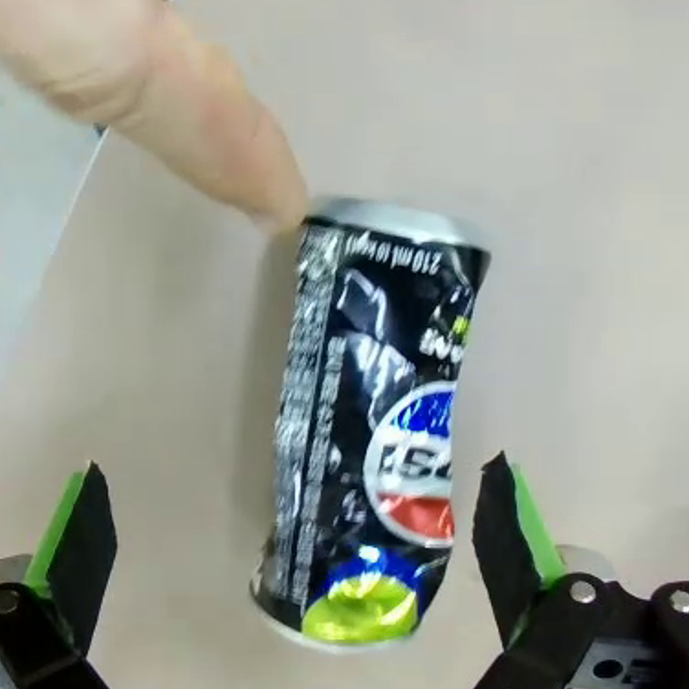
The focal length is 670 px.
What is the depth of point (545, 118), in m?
0.191
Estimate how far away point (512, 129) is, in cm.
19.1
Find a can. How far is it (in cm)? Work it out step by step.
Position in the image: (378, 429)
Edge pixels: (277, 413), (453, 438)
Span in the image = sqrt((453 - 277)^2 + (438 - 413)^2) = 178 px
Actual span ≈ 4.4 cm
Distance = focal length * actual span / span in the image = 670 * 4.4 / 178 = 16.6 cm
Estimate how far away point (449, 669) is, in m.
0.208
